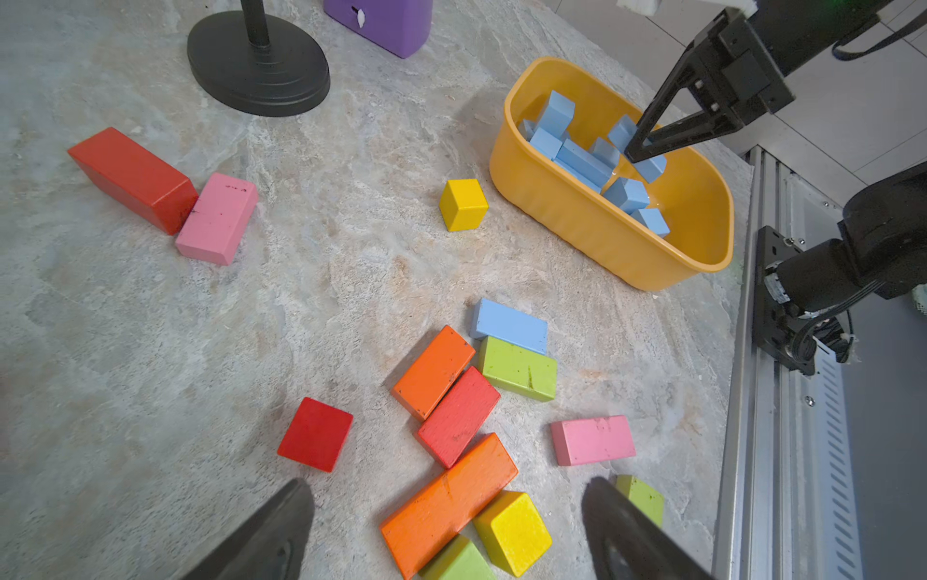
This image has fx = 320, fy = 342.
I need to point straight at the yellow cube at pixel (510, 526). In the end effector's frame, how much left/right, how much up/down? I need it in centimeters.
3.2 centimeters to the right, then 9.6 centimeters down.
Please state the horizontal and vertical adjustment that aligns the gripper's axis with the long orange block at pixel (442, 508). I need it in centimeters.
0.5 centimeters to the left, then 9.5 centimeters down.
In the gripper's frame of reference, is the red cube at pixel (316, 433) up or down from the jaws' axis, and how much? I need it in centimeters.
4.5 centimeters down.
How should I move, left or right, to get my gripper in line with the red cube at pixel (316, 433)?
Left.
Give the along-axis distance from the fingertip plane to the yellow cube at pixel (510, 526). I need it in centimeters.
4.5 centimeters.
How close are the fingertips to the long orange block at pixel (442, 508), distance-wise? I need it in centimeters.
11.0 centimeters.
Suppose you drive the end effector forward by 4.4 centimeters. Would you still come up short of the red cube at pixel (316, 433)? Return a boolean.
True
